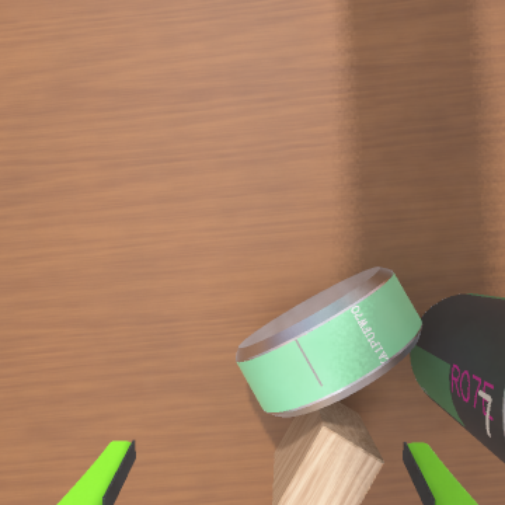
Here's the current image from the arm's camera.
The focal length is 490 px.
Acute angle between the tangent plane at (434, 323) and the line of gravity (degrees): 0
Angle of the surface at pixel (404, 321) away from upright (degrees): 41
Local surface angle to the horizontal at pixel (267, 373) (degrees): 44
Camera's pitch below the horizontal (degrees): 86
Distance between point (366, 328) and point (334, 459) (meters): 0.059
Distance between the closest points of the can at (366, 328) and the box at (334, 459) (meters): 0.009
